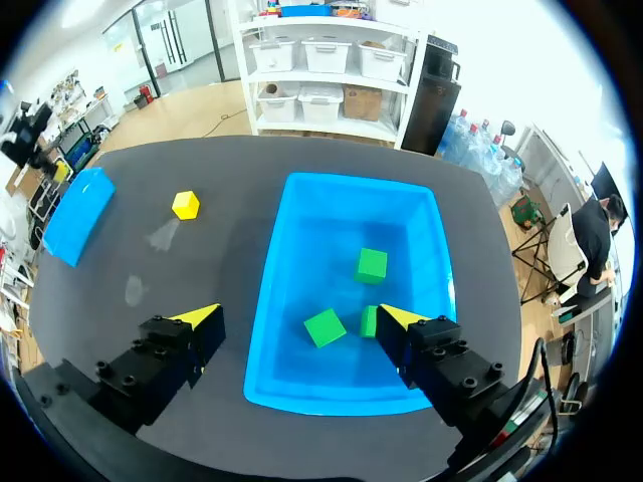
camera distance: the spot at pixel (232,111) less than the spot at pixel (391,276)?
no
Along the viewing direction, how far away is the spot at pixel (428,123), in mm? Roughly is fine. Digits only.
1215
Tell me how far into the scene the spot at pixel (144,208) sits, measured from the camera. Give it in mm. Roughly is fine. Digits only.
309
The spot at pixel (130,258) and the spot at pixel (201,343): which of them is farther from the lens?
spot at pixel (130,258)
What depth would a depth sensor at the camera report for the spot at pixel (179,352), in mm? Roughly is fine. Digits only.
63
how far is the spot at pixel (144,208) from the spot at pixel (179,352) in real life
Give it in mm. Roughly is fine. Digits only.
368
Can you measure the spot at pixel (232,111) to the spot at pixel (201,343), in mm? Roughly is fine. Digits only.
2306
